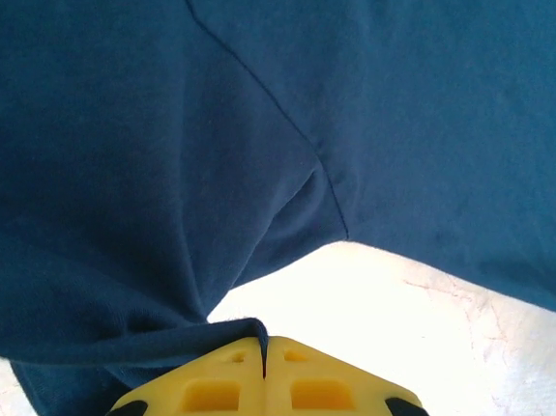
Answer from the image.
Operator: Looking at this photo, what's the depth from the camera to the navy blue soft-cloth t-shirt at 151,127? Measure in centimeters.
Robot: 12.2 cm
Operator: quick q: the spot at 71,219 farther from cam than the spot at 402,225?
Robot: no
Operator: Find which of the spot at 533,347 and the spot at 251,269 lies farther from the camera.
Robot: the spot at 533,347
